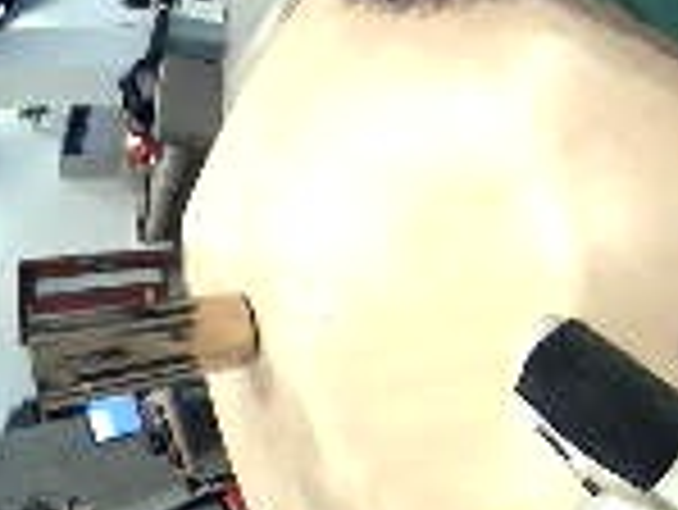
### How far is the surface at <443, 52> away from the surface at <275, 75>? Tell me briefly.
Approximately 27.9 centimeters.

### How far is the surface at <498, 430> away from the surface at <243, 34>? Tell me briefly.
Approximately 321.2 centimeters.

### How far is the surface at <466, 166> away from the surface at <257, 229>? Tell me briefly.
Approximately 31.1 centimeters.

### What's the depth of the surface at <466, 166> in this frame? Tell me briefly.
Roughly 19.7 centimeters.

